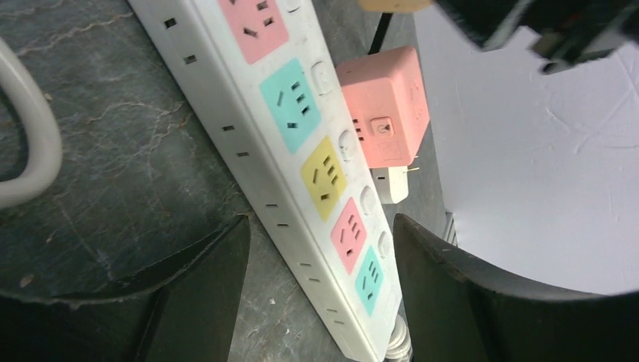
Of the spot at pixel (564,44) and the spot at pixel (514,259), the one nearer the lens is the spot at pixel (564,44).
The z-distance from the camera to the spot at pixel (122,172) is 4 in.
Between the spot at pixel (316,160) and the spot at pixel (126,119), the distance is 3 in.
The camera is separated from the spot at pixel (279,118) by 6 in.
